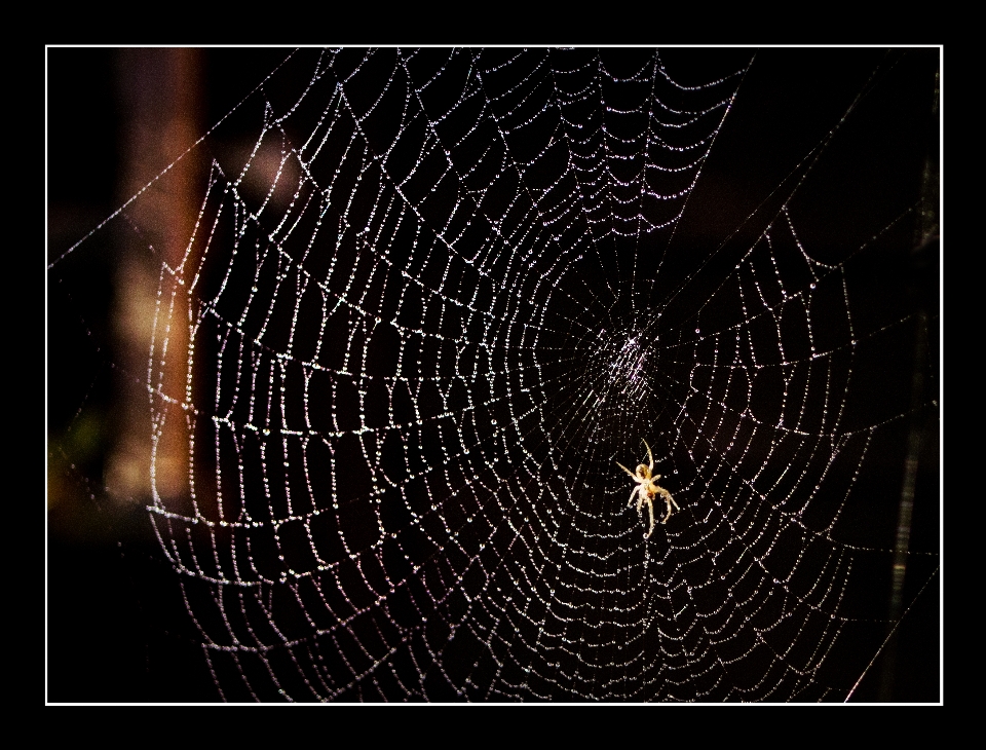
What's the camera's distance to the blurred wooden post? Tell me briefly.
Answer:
Maybe 113.6 centimeters.
